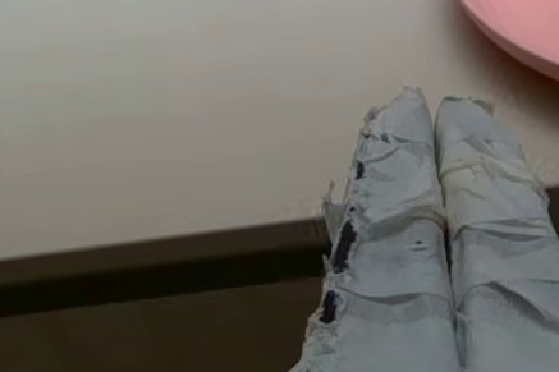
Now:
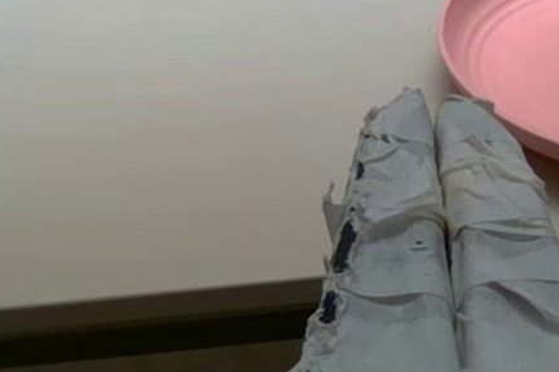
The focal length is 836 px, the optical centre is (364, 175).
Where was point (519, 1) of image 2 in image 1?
out of view
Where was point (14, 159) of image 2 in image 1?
[9, 101]
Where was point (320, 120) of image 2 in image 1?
[322, 50]
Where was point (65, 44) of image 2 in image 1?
out of view
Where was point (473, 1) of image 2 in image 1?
out of view
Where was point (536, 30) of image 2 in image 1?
out of view
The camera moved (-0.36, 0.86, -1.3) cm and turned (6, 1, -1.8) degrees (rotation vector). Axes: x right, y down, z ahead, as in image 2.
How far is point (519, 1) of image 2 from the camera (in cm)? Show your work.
Match in image 1: out of view, so can't triangulate
Depth by eye: about 45.4 cm
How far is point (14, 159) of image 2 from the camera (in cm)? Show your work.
Match in image 1: (9, 101)
Lens distortion: small
With the camera's turn undone = (9, 101) rotated by (-6, -1, 1.8) degrees = (-6, 177)
Disparity in x = -6 - 14 = -20 px
Pixels from centre = -6 - 364 = -370 px
Depth = (focal length * move right - pixels from centre * move ahead) / disparity = (836 * (-0.36) - (-370) * (-1.3)) / (-20) = (-300.96 - 481) / (-20) = -781.96 / (-20) = 39.1 cm
